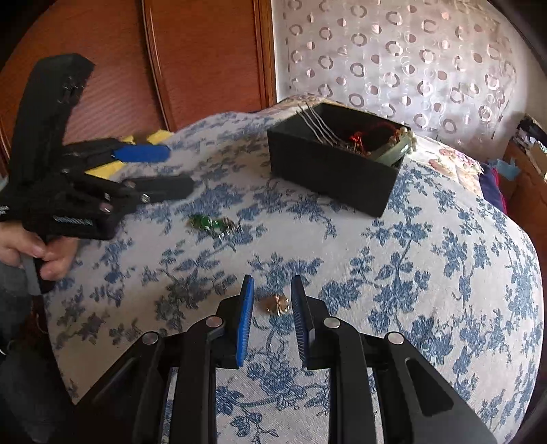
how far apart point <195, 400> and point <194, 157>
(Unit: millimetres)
299 millimetres
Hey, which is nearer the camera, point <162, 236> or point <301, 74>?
point <162, 236>
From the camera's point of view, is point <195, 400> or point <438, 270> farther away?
point <438, 270>
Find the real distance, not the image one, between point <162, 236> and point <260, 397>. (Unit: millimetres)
163 millimetres
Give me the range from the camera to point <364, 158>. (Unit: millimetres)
148 millimetres
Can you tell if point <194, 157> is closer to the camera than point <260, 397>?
no
